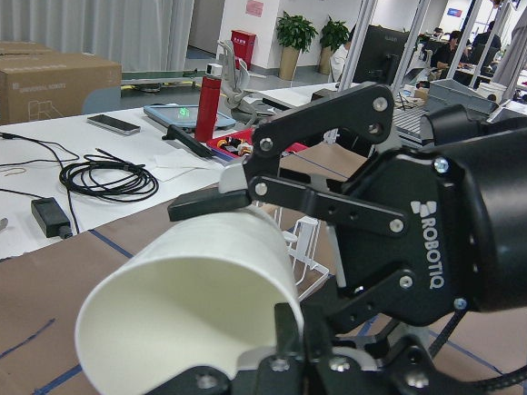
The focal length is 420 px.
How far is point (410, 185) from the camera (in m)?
0.174
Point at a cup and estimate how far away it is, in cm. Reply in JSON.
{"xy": [190, 303], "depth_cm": 20.6}
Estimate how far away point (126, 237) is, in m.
0.753
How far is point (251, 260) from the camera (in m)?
0.145
